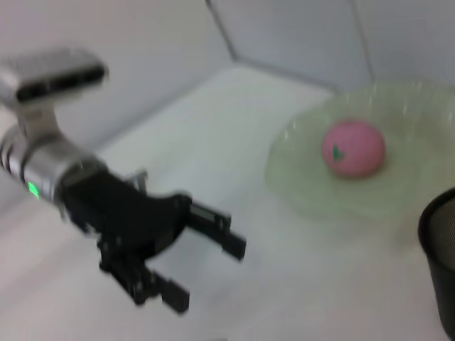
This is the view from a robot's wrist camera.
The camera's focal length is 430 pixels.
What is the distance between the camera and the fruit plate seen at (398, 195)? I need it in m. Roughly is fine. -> 0.44 m
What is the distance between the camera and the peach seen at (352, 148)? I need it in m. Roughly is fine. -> 0.46 m
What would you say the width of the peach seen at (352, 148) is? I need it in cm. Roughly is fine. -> 7 cm
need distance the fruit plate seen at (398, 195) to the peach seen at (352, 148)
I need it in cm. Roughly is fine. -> 7 cm
